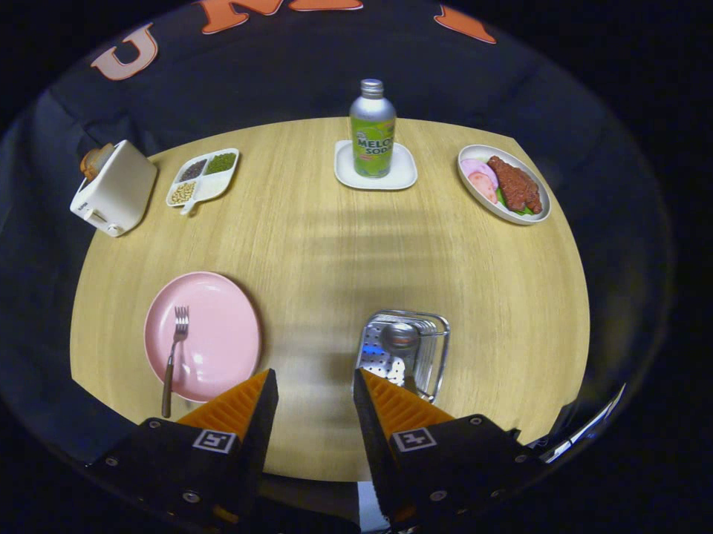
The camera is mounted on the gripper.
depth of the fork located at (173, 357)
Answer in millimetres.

245 millimetres

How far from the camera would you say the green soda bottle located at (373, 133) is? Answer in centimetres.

28.2 centimetres

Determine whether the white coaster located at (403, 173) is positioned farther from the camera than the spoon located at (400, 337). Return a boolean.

true

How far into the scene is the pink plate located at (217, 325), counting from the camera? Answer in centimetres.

28.5 centimetres

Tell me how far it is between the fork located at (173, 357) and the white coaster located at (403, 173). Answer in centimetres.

48.6 centimetres

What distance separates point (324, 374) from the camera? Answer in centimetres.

27.1 centimetres

